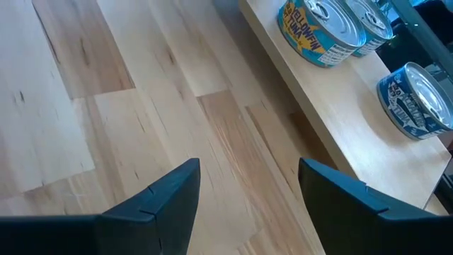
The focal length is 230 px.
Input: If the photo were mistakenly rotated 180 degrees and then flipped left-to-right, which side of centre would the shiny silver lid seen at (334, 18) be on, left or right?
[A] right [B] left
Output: A
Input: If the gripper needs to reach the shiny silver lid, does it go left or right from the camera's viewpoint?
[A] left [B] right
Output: B
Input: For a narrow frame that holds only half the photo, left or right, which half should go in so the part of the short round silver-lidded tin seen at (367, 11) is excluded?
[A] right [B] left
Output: B
